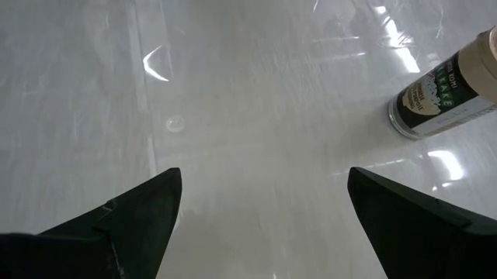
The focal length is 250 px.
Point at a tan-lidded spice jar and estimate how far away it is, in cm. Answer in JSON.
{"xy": [443, 85], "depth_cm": 20.9}
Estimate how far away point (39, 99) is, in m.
0.222
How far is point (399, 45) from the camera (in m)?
0.320
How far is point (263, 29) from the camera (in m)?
0.292
